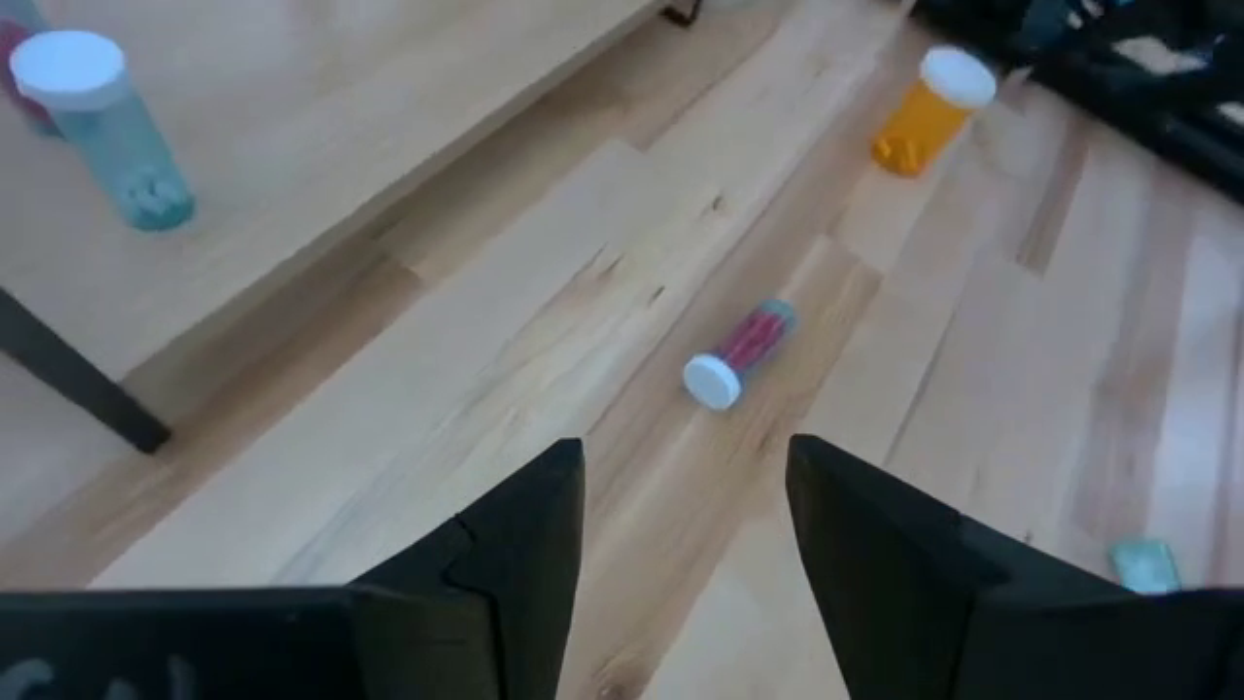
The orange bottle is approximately 4.0cm in width.
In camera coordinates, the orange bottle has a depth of 36.0cm.
